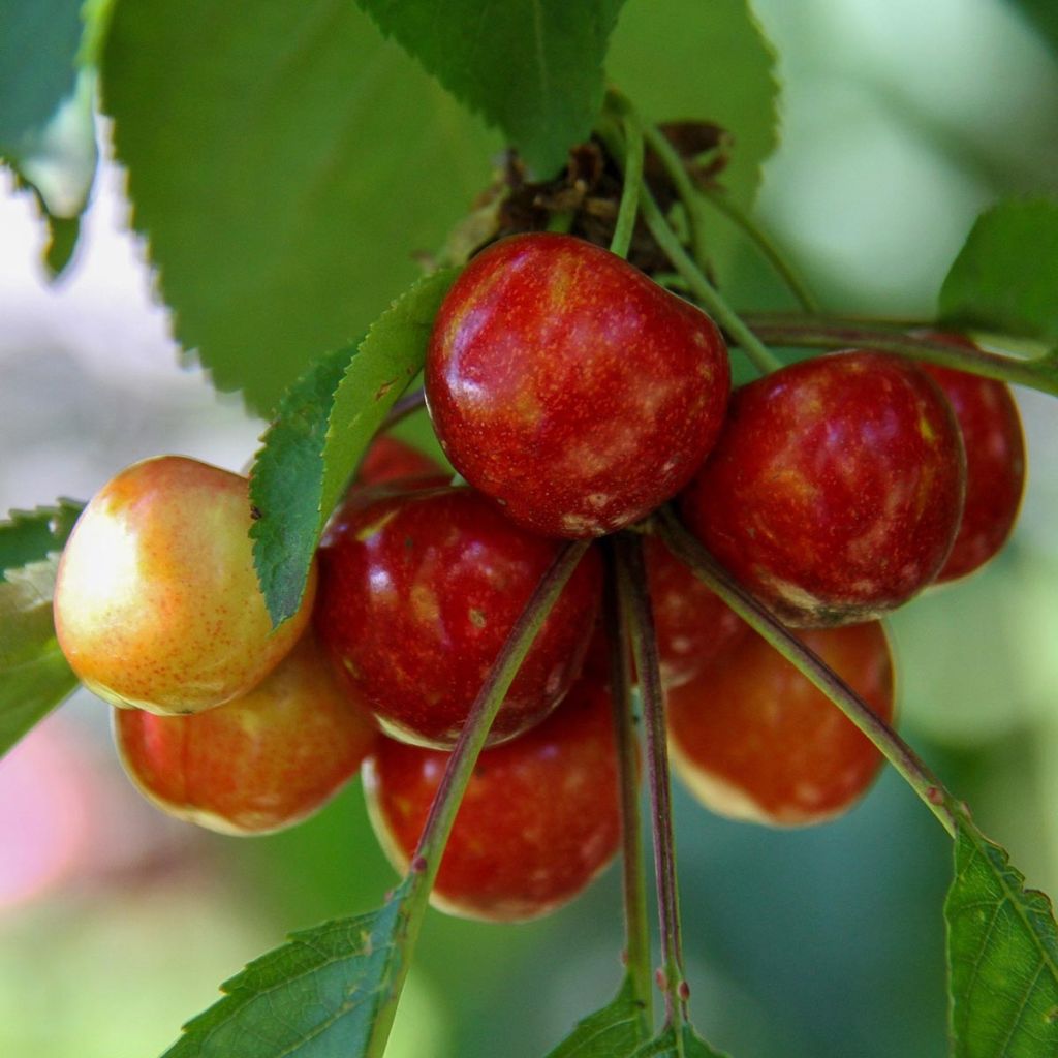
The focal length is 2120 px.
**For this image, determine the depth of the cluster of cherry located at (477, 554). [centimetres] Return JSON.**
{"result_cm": 16.1}

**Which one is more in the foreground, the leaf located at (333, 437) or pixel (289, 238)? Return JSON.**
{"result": "leaf located at (333, 437)"}

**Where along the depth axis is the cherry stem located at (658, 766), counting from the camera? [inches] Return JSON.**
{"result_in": 6.2}

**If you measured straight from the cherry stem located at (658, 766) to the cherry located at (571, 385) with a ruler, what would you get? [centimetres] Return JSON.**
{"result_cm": 3.0}

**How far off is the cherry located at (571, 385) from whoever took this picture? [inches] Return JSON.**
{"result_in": 5.8}

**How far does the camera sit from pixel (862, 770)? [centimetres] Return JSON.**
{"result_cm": 19.4}

